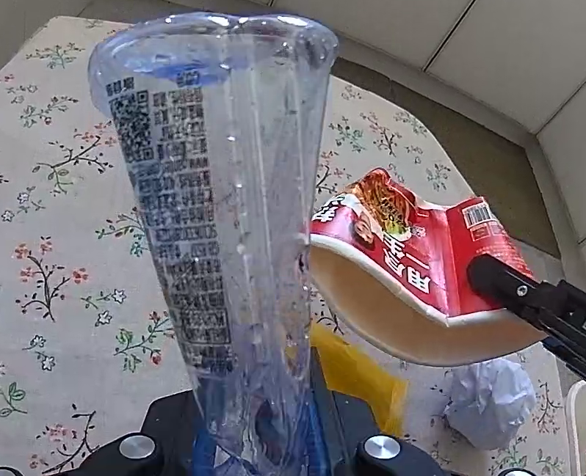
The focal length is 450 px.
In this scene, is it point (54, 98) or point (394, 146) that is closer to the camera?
point (54, 98)

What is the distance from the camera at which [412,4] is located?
2.949ft

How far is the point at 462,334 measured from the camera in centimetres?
21.5

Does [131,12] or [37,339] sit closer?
[37,339]

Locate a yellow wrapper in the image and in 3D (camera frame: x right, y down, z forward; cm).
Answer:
[366, 381], at (5.1, 9.8, 29.7)

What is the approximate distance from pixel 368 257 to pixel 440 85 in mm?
1034

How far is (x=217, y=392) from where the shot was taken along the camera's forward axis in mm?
85

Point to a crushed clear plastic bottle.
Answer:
(219, 227)

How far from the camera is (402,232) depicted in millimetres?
246

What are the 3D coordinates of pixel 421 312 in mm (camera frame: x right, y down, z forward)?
(62, 35, 211)

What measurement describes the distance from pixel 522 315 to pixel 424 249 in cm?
7.2

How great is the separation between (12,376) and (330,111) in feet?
1.233

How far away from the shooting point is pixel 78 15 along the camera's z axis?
2.713 ft

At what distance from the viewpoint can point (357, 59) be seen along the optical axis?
3.478 ft

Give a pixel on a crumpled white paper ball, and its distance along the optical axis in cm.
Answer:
[491,403], 28.5 cm

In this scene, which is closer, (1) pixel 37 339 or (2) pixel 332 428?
(2) pixel 332 428

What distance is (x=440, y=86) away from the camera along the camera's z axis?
1094mm

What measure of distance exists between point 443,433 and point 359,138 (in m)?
0.292

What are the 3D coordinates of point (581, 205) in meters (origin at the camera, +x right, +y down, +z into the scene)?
(0.705, -0.083, 0.940)

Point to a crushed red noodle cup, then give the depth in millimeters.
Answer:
(410,271), 225 millimeters

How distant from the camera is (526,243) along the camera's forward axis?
0.973 meters
